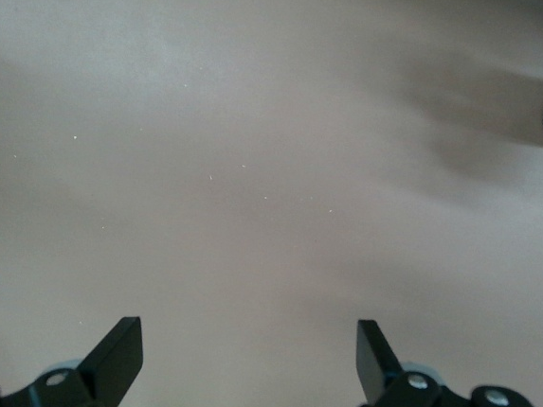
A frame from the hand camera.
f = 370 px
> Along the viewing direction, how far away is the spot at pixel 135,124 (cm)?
56.1
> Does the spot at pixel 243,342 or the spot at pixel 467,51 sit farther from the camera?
spot at pixel 243,342
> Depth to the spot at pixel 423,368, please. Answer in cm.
60.8
